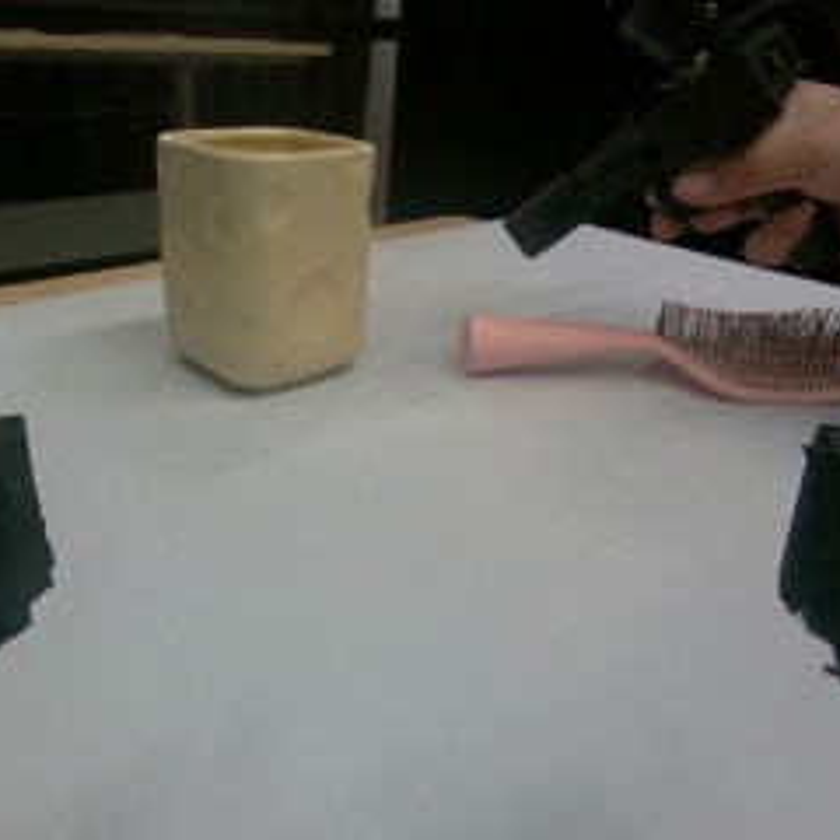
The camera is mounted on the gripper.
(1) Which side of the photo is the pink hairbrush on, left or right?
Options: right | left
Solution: right
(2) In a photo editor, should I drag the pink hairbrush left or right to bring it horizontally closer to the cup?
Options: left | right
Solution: left
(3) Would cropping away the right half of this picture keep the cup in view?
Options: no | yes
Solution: yes
